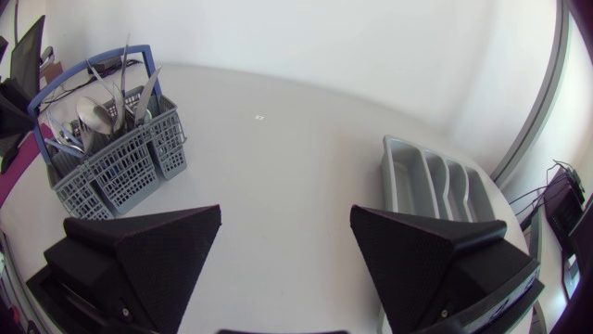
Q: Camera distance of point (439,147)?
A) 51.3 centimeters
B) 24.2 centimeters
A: A
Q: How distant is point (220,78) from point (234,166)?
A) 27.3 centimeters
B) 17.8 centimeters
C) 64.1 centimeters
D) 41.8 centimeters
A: D
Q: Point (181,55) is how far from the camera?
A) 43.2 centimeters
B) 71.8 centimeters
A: B
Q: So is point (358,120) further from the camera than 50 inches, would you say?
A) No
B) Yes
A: A
